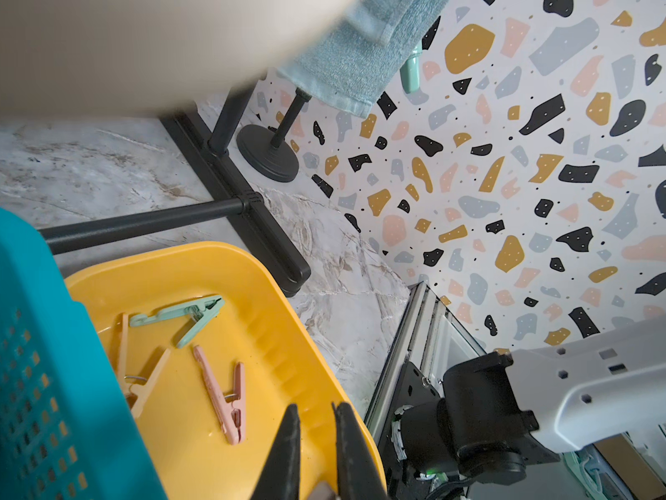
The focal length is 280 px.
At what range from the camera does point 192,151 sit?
1.149ft

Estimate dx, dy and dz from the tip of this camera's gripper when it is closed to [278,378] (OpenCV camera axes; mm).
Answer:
(-46, 61, 166)

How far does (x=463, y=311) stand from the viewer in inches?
23.83

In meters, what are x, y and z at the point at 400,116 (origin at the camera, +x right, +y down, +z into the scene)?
(0.119, -0.224, 0.521)

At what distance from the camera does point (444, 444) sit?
10.89 inches

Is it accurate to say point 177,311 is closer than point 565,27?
Yes

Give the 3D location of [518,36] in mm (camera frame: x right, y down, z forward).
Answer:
(265, -288, 432)

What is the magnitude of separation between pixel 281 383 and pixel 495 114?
493 millimetres

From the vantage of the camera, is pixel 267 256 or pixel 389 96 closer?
pixel 267 256

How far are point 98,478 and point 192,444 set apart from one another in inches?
4.61

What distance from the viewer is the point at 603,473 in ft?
1.882

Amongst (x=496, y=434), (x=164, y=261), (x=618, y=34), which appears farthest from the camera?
(x=618, y=34)

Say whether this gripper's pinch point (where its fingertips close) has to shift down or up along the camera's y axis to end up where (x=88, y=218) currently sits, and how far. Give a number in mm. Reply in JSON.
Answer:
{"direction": "up", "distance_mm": 81}

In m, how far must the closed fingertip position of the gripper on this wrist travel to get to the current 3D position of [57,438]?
0.114

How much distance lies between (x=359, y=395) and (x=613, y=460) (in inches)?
25.30

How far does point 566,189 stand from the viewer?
0.473 m

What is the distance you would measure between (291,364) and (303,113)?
1.609ft

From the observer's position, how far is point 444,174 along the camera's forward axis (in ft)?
1.731

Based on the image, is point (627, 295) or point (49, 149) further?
point (627, 295)

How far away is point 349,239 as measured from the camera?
0.510 meters

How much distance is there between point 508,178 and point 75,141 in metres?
0.599

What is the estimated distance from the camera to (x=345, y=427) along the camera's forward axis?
7.9 cm

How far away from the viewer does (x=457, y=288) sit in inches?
23.38

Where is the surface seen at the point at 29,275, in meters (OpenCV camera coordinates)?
(-0.130, 0.010, 0.111)

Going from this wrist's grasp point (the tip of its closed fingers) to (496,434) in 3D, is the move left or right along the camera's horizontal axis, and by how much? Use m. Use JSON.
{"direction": "right", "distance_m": 0.138}

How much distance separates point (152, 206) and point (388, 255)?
0.462 m

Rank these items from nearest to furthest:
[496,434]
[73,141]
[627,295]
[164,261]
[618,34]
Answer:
[164,261]
[496,434]
[73,141]
[618,34]
[627,295]
